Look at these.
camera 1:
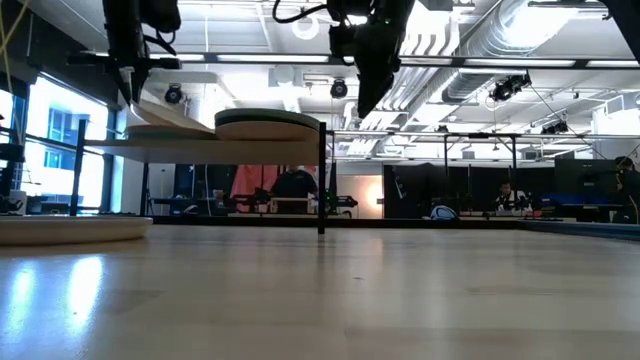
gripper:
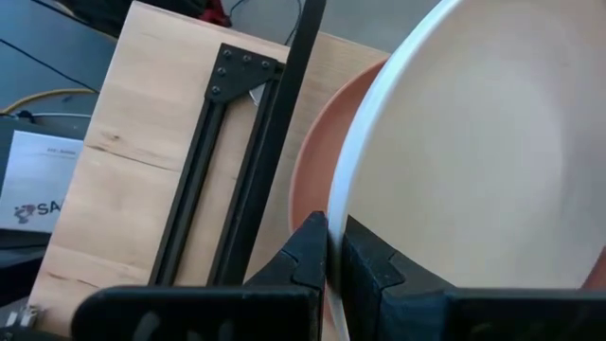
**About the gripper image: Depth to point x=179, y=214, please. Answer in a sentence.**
The scene depth at point x=179, y=214 is 12.5 inches.

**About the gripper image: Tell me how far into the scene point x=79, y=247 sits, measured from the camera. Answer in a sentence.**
Looking through the camera, point x=79, y=247 is about 12.4 inches away.

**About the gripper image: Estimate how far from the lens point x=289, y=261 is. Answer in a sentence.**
The camera sees point x=289, y=261 at a depth of 2.7 inches.

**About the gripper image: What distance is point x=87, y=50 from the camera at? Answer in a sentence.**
Point x=87, y=50 lies at roughly 45.2 inches from the camera.

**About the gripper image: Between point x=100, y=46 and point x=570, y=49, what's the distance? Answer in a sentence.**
The estimated distance from point x=570, y=49 to point x=100, y=46 is 55.8 inches.

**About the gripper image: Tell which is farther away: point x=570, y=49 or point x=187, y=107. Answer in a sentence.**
Comparing point x=187, y=107 and point x=570, y=49, the more distant object is point x=187, y=107.

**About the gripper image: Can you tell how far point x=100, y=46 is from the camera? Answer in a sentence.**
The z-distance from the camera to point x=100, y=46 is 45.3 inches.

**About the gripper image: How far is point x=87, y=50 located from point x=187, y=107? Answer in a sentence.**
The 3D distance between point x=87, y=50 and point x=187, y=107 comes to 45.1 inches.

